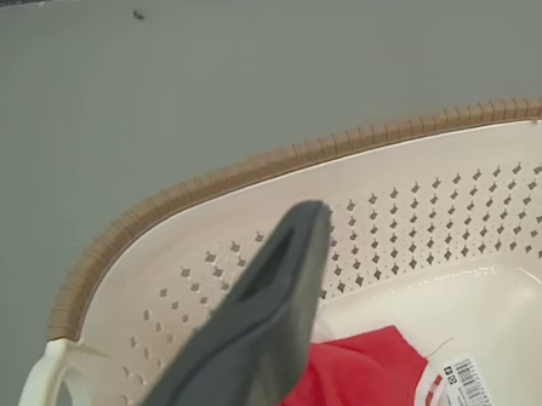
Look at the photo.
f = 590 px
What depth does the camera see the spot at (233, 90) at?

Roughly 50.7 cm from the viewpoint.

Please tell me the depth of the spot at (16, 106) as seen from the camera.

The depth is 52.1 cm.

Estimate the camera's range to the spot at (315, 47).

Looks like 52.2 cm.

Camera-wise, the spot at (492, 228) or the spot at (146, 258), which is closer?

The spot at (146, 258) is the nearer one.

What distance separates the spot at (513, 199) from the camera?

The spot at (513, 199) sits about 34.6 cm away.

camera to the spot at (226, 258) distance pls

Estimated at 32.4 cm.

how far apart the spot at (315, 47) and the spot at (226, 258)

Best guess: 26.4 cm.

